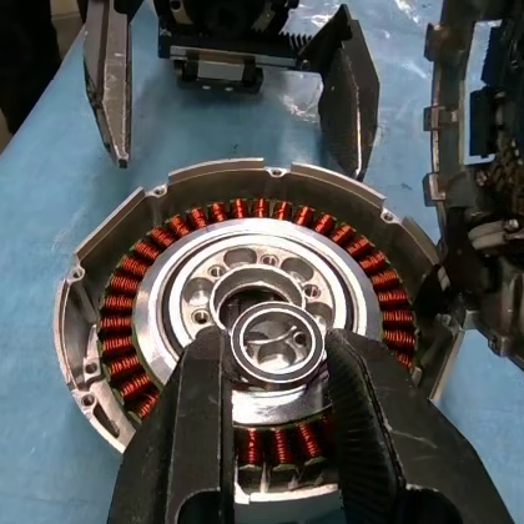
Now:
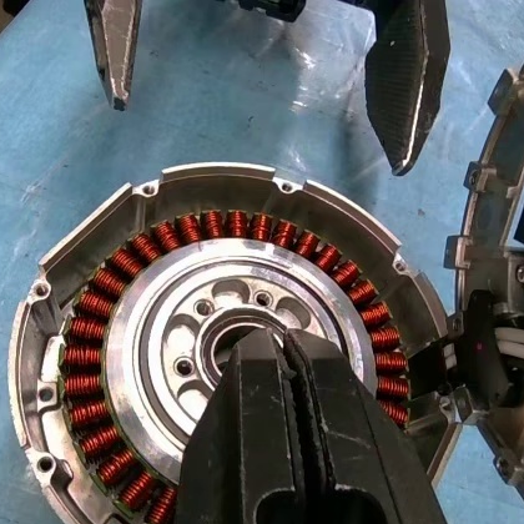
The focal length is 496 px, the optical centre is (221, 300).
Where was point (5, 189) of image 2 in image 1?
[38, 242]
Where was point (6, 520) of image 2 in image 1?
[80, 507]
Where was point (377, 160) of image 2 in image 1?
hidden
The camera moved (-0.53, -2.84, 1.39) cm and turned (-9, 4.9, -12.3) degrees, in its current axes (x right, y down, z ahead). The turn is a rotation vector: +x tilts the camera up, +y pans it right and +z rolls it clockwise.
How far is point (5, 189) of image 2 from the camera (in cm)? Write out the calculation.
In image 1: (38, 242)
Lens distortion: small
Corrected for the turn = (38, 242) rotated by (9, -4.9, 12.3) degrees = (7, 112)
Shift in y = 112 - 189 = -77 px
Pixels from centre = 112 - 300 = -188 px
Depth = (focal length * move down - pixels from centre * move ahead) / shift = (496 * (-2.84) - (-188) * 1.39) / (-77) = (-1408.64 - (-261.32)) / (-77) = -1147.32 / (-77) = 14.9 cm
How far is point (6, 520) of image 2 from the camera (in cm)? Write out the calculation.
In image 1: (80, 507)
Lens distortion: small
Corrected for the turn = (80, 507) rotated by (9, -4.9, 12.3) degrees = (8, 388)
Shift in y = 388 - 520 = -132 px
Pixels from centre = 388 - 300 = 88 px
Depth = (focal length * move down - pixels from centre * move ahead) / shift = (496 * (-2.84) - 88 * 1.39) / (-132) = (-1408.64 - 122.32) / (-132) = -1530.96 / (-132) = 11.6 cm
